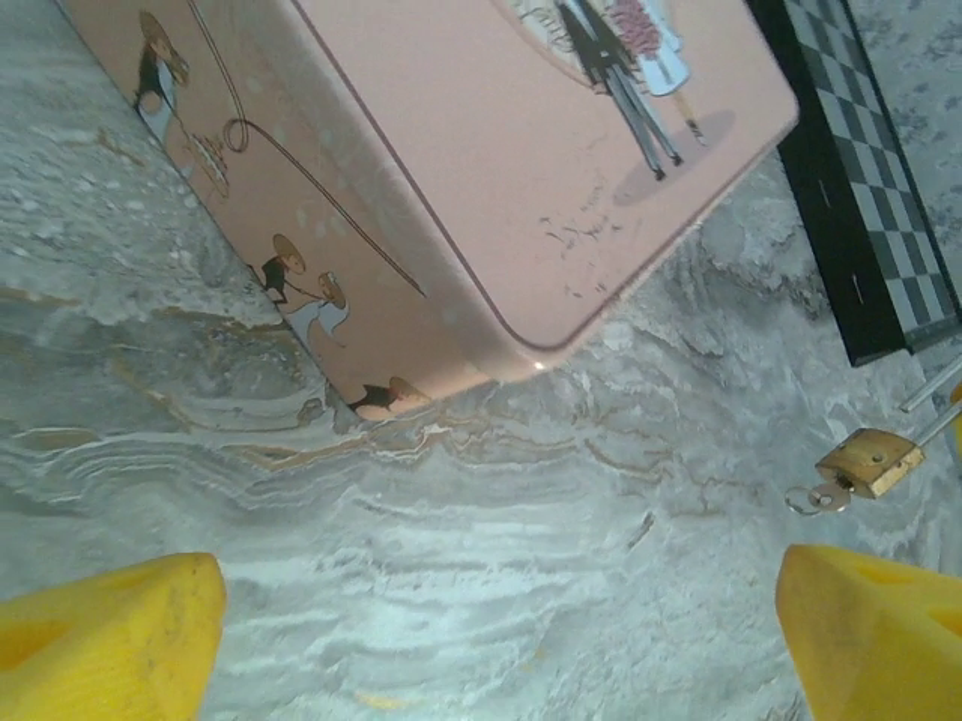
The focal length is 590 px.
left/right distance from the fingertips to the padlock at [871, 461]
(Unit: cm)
right by 14.8 cm
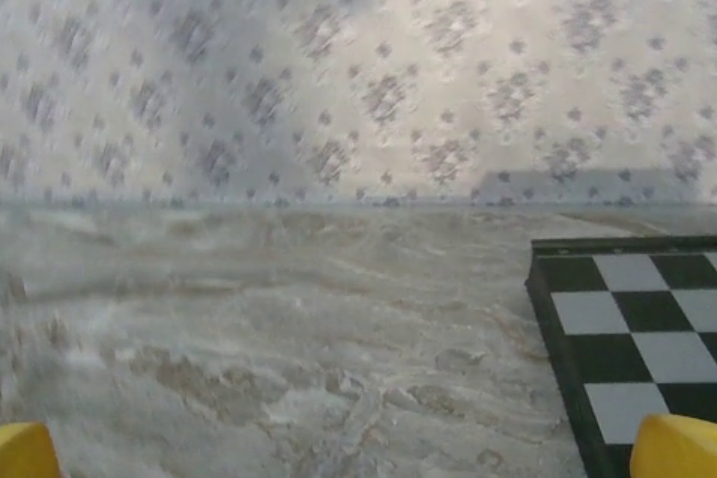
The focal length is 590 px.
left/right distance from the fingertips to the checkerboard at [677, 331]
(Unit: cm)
right by 21.1 cm
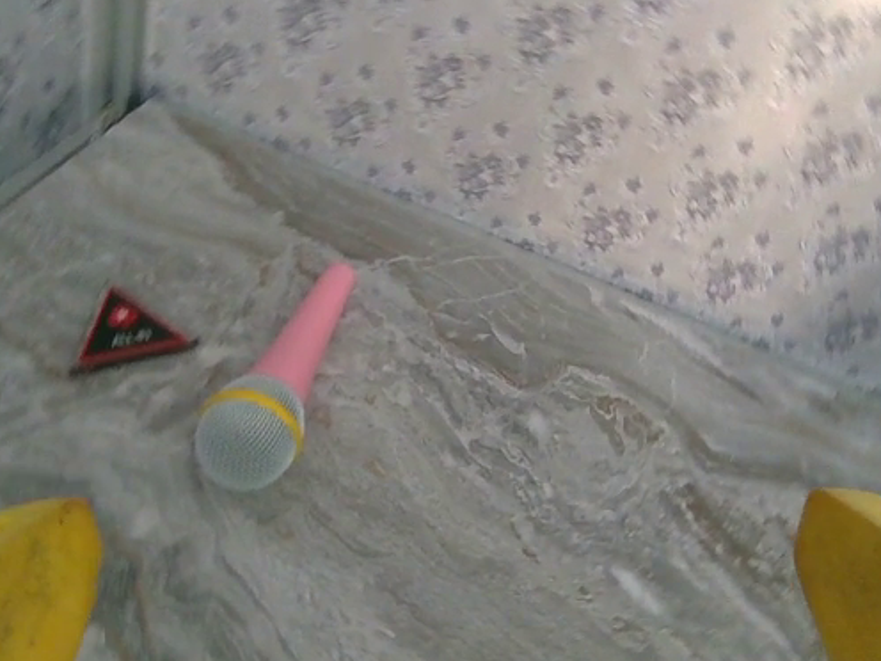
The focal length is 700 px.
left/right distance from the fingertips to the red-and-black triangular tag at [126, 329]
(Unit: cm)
left by 17.7 cm
